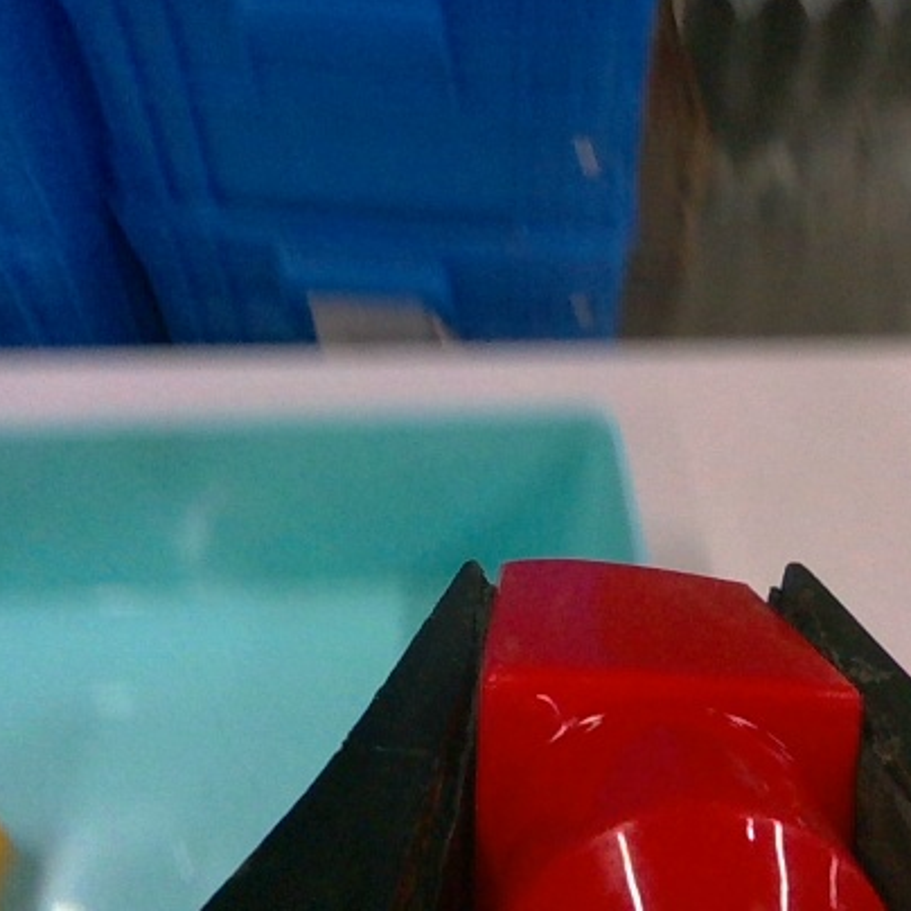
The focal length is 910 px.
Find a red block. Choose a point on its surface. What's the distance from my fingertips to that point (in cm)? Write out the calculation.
Where the fingertips would meet: pixel (623, 599), depth ≈ 10.1 cm
Red block: pixel (657, 731), depth ≈ 7.1 cm
Ahead = object depth − fingertip depth = 7.1 − 10.1 = -3.0 cm
Right of the fingertips ≈ 0.0 cm
Down from the fingertips ≈ 0.4 cm
Straight-line distance = √(ahead² + right² + down²) = √((-3.0)² + 0.0² + 0.4²) = 3.0 cm
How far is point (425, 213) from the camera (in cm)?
53.3
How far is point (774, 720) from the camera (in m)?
0.073
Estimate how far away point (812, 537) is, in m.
0.437
